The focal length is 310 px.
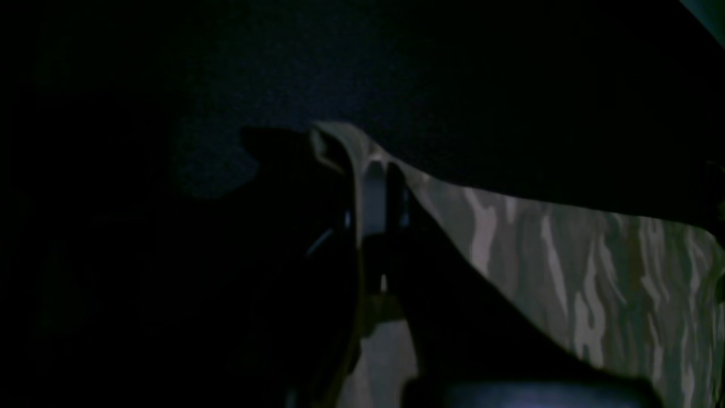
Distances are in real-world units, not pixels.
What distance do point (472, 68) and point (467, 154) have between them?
57 millimetres

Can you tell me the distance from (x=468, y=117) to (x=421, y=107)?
0.037 meters

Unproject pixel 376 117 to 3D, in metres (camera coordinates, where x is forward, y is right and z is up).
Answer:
(0.170, 0.004, 0.050)

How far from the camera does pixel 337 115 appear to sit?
0.160 meters

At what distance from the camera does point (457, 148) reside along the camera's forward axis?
0.197 m

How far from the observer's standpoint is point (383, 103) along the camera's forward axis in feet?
0.566

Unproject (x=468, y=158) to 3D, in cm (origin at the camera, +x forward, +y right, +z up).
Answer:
(20.1, 6.5, 3.2)

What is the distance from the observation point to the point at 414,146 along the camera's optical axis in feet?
0.599

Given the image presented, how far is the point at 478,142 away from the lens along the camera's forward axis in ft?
0.669

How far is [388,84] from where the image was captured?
6.86 inches

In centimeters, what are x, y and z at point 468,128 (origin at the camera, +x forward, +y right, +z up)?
(20.1, 6.5, 5.1)

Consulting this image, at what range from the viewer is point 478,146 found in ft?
0.671

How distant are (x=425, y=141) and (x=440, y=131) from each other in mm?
13

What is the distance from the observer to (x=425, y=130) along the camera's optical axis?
186 mm

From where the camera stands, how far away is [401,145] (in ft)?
0.582
